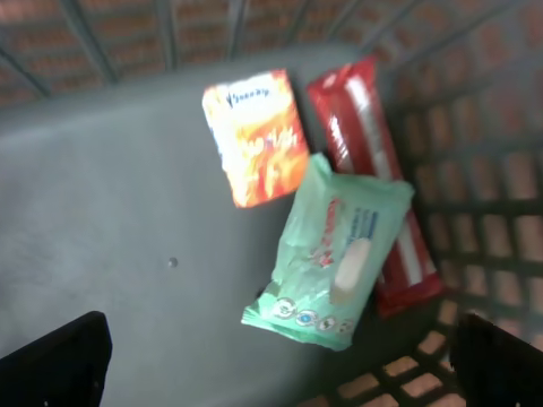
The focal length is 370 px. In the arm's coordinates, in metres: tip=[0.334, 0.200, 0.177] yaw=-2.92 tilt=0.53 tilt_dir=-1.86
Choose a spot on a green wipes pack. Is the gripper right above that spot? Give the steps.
Green wipes pack: at (338, 254)
Where the gripper would land: (212, 255)
Offset right in the picture: about 0.074 m
Offset up in the picture: about 0.003 m
Picture right, in the arm's axes = (cos(yaw), sin(yaw)) = (cos(-2.92), sin(-2.92)) = (-0.976, -0.220)
Picture up, in the arm's axes = (-sin(yaw), cos(yaw)) = (0.220, -0.976)
Move = offset right * picture right + offset up * picture up = 0.074 * (-0.976, -0.220) + 0.003 * (0.220, -0.976) = (-0.072, -0.019) m
New position = tip + move = (0.334, 0.200) + (-0.072, -0.019) = (0.262, 0.181) m
Length of the move = sqrt((-0.072)^2 + (-0.019)^2) = 0.074 m
Lined up (within 0.02 m)? 0.074 >= 0.02, so no
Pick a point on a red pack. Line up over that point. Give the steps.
Red pack: at (361, 102)
Where the gripper would land: (212, 255)
Offset right in the picture: about 0.097 m
Offset up in the picture: about 0.104 m
Picture right, in the arm's axes = (cos(yaw), sin(yaw)) = (cos(-2.92), sin(-2.92)) = (-0.976, -0.220)
Picture up, in the arm's axes = (-sin(yaw), cos(yaw)) = (0.220, -0.976)
Move = offset right * picture right + offset up * picture up = 0.097 * (-0.976, -0.220) + 0.104 * (0.220, -0.976) = (-0.072, -0.123) m
New position = tip + move = (0.334, 0.200) + (-0.072, -0.123) = (0.262, 0.077) m
Length of the move = sqrt((-0.072)^2 + (-0.123)^2) = 0.143 m
Lined up before moving (within 0.02 m)? 0.143 >= 0.02, so no
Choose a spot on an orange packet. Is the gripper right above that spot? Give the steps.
Orange packet: at (253, 136)
Where the gripper would land: (212, 255)
Offset right in the picture: about 0.020 m
Offset up in the picture: about 0.074 m
Picture right, in the arm's axes = (cos(yaw), sin(yaw)) = (cos(-2.92), sin(-2.92)) = (-0.976, -0.220)
Picture up, in the arm's axes = (-sin(yaw), cos(yaw)) = (0.220, -0.976)
Move = offset right * picture right + offset up * picture up = 0.020 * (-0.976, -0.220) + 0.074 * (0.220, -0.976) = (-0.003, -0.077) m
New position = tip + move = (0.334, 0.200) + (-0.003, -0.077) = (0.331, 0.123) m
Length of the move = sqrt((-0.003)^2 + (-0.077)^2) = 0.077 m
Lined up (within 0.02 m)? 0.077 >= 0.02, so no
